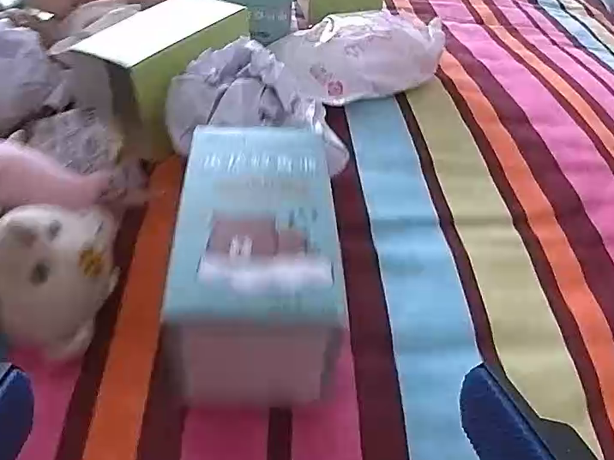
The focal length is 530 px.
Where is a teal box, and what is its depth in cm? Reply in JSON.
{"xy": [256, 318], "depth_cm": 12.6}
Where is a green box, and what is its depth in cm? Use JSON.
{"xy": [137, 55], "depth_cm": 21.8}
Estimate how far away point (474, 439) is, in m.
0.099
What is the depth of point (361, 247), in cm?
20.7
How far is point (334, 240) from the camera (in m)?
0.144
